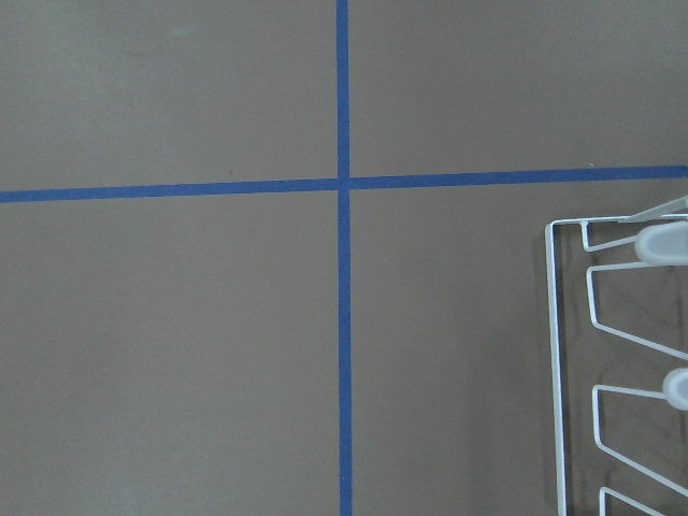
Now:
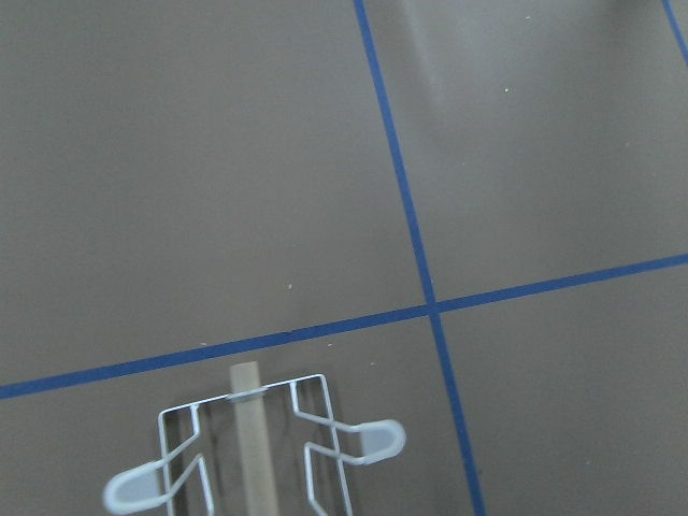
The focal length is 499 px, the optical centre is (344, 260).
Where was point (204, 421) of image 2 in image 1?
[587, 241]
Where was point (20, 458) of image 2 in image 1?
[412, 243]
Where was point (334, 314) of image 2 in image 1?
out of view
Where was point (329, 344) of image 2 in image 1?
out of view
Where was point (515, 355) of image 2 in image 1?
out of view
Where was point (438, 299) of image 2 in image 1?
out of view
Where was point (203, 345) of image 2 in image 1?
[592, 166]
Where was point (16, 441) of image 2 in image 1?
[409, 227]
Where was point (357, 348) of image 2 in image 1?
out of view
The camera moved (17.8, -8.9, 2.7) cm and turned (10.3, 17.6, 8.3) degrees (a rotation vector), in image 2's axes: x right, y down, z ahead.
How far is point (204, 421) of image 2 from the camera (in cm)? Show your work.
Match in image 1: (587, 241)
Lens distortion: small
Corrected for the turn = (587, 241) rotated by (-10.3, -17.6, -8.3) degrees = (420, 308)
Parallax in x = 420 - 204 = 216 px
Pixels from centre = 420 - 344 = 76 px
Depth = (focal length * move right - pixels from centre * move ahead) / parallax = (499 * 17.8 - 76 * 2.7) / 216 = (8882.2 - 205.2) / 216 = 8677 / 216 = 40.2 cm
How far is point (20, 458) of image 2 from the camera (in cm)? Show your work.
Match in image 1: (412, 243)
Lens distortion: small
Corrected for the turn = (412, 243) rotated by (-10.3, -17.6, -8.3) degrees = (261, 335)
Parallax in x = 261 - 20 = 241 px
Pixels from centre = 261 - 344 = -83 px
Depth = (focal length * move right - pixels from centre * move ahead) / parallax = (499 * 17.8 - (-83) * 2.7) / 241 = (8882.2 - (-224.1)) / 241 = 9106.3 / 241 = 37.8 cm
